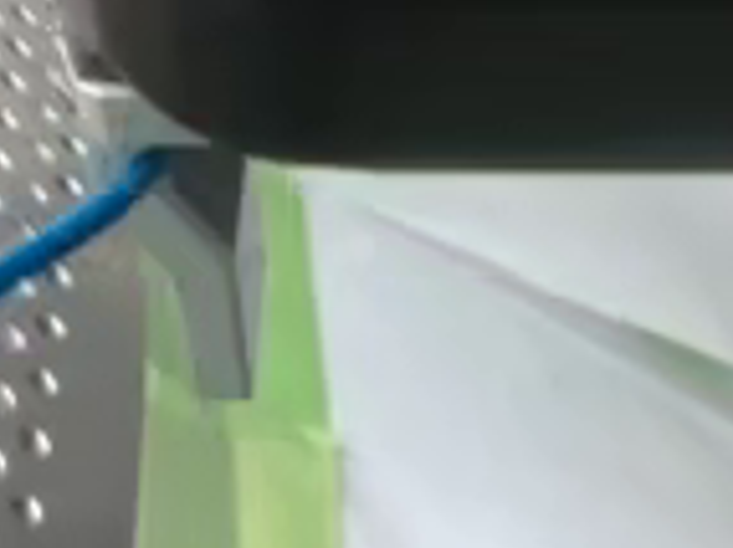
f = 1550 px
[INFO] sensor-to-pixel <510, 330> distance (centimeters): 48.9
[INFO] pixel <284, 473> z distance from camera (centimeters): 37.5
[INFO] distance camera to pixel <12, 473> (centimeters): 32.9
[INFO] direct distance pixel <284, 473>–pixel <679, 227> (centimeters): 31.3
